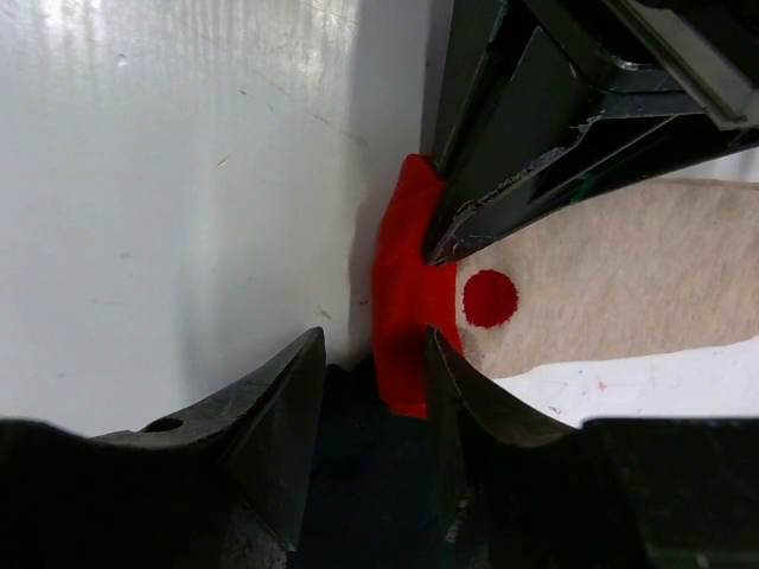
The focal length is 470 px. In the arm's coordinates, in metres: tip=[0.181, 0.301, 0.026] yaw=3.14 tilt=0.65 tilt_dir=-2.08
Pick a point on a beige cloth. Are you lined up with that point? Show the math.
Beige cloth: pixel (644, 269)
Where the gripper would land if it went straight down: (365, 329)
Gap right in the picture ≈ 0.123 m
Gap up in the picture ≈ 0.007 m
Picture right, in the arm's axes = (cos(yaw), sin(yaw)) = (cos(3.14), sin(3.14)) = (-1.000, 0.002)
Picture up, in the arm's axes = (-sin(yaw), cos(yaw)) = (-0.002, -1.000)
Move = gap right · picture right + gap up · picture up = 0.123 · (-1.000, 0.002) + 0.007 · (-0.002, -1.000) = (-0.123, -0.007) m
New position = tip + move = (0.181, 0.301) + (-0.123, -0.007) = (0.058, 0.294) m
Length of the move = √((-0.123)² + (-0.007)²) = 0.123 m
Lined up (within 0.02 m)? 0.123 ≥ 0.02, so no
